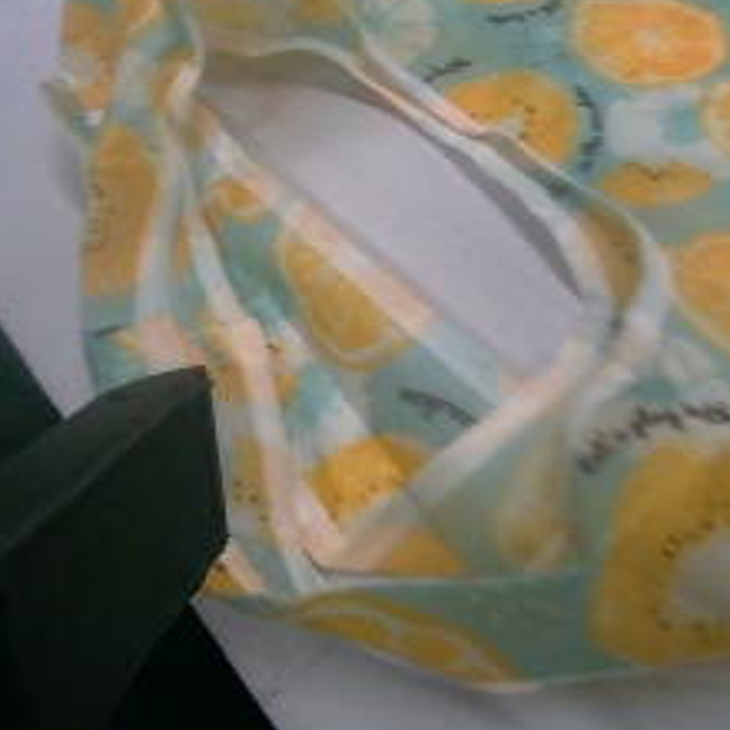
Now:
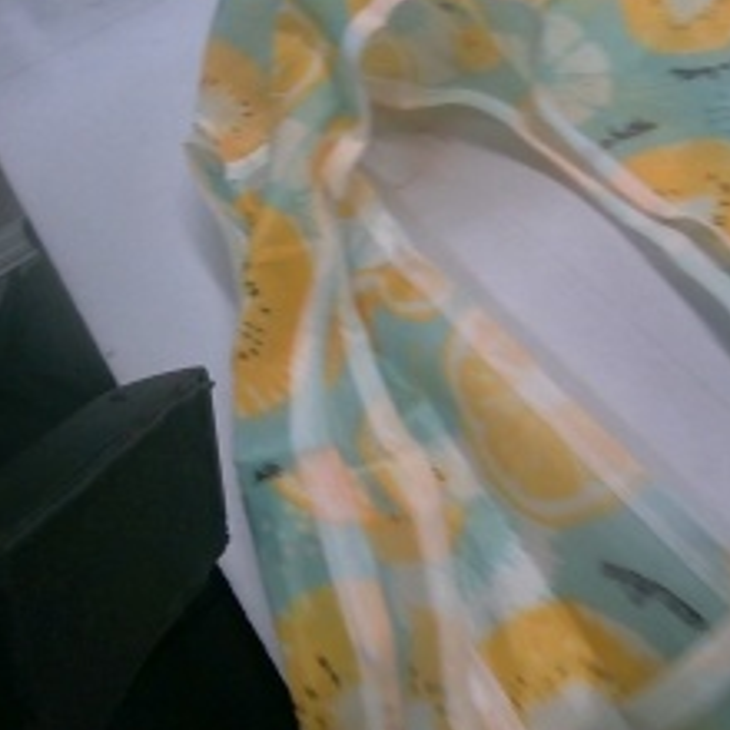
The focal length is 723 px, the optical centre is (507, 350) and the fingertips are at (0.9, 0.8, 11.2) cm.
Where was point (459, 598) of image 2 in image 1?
[286, 438]
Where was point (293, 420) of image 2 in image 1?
[138, 301]
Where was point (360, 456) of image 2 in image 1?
[197, 325]
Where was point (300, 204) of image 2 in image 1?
[140, 120]
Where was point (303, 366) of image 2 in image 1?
[150, 261]
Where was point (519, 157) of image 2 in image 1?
[355, 96]
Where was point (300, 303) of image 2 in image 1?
[146, 208]
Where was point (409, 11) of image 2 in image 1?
out of view
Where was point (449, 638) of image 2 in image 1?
[274, 465]
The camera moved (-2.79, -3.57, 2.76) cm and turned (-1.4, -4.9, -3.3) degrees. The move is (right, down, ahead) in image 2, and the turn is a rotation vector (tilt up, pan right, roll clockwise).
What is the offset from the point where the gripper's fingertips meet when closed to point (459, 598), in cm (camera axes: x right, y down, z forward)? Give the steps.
Match in image 1: (286, 438)
Lens distortion: small
Corrected for the turn = (286, 438) rotated by (1.4, 4.9, 3.3) degrees = (348, 408)
Disparity in y = 408 − 598 = -190 px
Pixels from centre = 408 − 350 = 58 px
Depth = (focal length × move down − pixels from centre × move ahead) ÷ disparity = (723 × (-3.57) − 58 × 2.76) ÷ (-190) = (-2581.11 − 160.08) ÷ (-190) = -2741.19 ÷ (-190) = 14.4 cm
Right of the camera = (x − centre x) × depth ÷ focal length = (459 − 507) × 14.4 ÷ 723 = -1.0 cm
Down from the camera = (y − centre y) × depth ÷ focal length = (598 − 350) × 14.4 ÷ 723 = 4.9 cm
Offset = (right, down, depth) − fingertips = (-1.0, 4.9, 14.4) − (0.9, 0.8, 11.2) = (-1.9, 4.1, 3.2) cm
Between the fingers? no
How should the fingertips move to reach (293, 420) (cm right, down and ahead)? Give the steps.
Match in image 1: (138, 301)
Lens distortion: small
Corrected for the turn = (138, 301) rotated by (1.4, 4.9, 3.3) degrees = (216, 267)
Disparity in y = 267 − 420 = -153 px
Pixels from centre = 267 − 350 = -83 px
Depth = (focal length × move down − pixels from centre × move ahead) ÷ disparity = (723 × (-3.57) − (-83) × 2.76) ÷ (-153) = (-2581.11 − (-229.08)) ÷ (-153) = -2352.03 ÷ (-153) = 15.4 cm
Right of the camera = (x − centre x) × depth ÷ focal length = (293 − 507) × 15.4 ÷ 723 = -4.6 cm
Down from the camera = (y − centre y) × depth ÷ focal length = (420 − 350) × 15.4 ÷ 723 = 1.5 cm
Offset = (right, down, depth) − fingertips = (-4.6, 1.5, 15.4) − (0.9, 0.8, 11.2) = (-5.5, 0.7, 4.2) cm
Between the fingers? no
